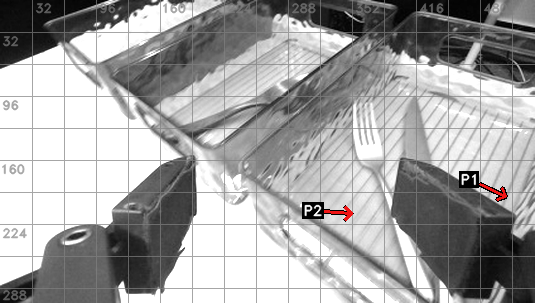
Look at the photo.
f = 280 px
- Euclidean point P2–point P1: 121 mm
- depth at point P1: 214 mm
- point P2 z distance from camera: 219 mm
